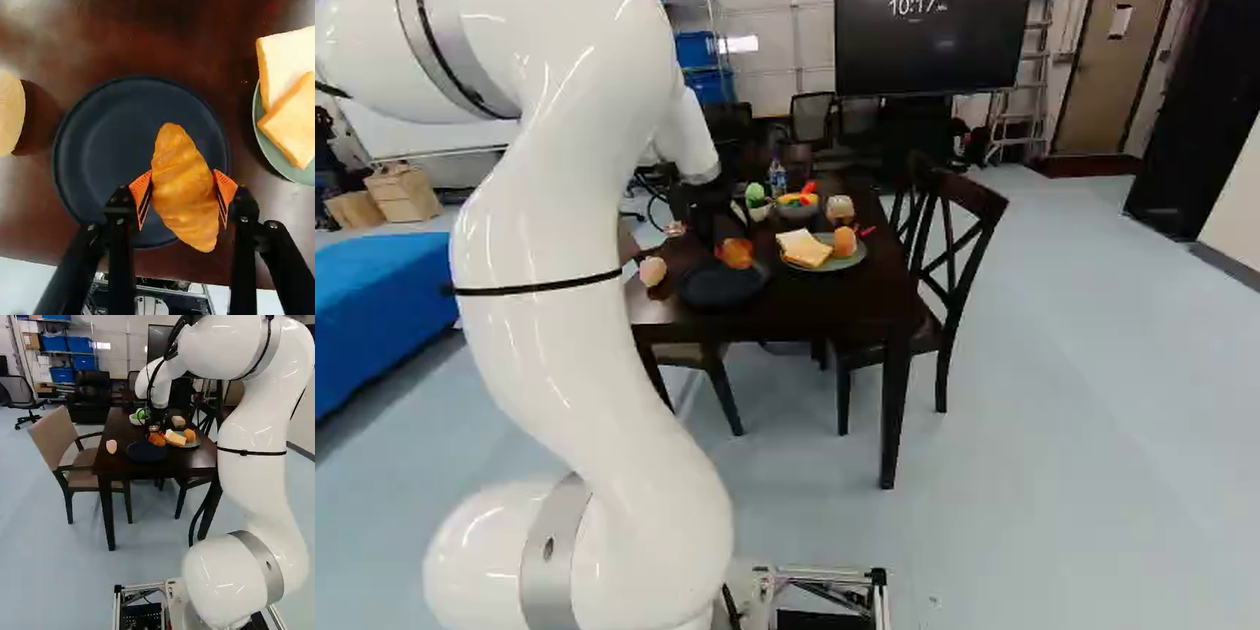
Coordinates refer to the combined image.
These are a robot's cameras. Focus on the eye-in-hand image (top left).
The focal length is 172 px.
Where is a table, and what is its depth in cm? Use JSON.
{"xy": [184, 34], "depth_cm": 27.4}
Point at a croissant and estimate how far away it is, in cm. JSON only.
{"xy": [184, 188], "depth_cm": 15.3}
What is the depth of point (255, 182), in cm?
29.4
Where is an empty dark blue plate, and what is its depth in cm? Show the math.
Location: (101, 150)
Edges: (53, 173), (210, 109)
Apparent size = sqrt((210 - 53)**2 + (173 - 109)**2) = 170 px
True size ~ 24.7 cm
Distance = focal length * true size / apparent size = 172 * 24.7 / 170 = 25.0 cm
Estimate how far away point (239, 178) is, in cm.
29.0
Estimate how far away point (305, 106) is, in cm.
26.2
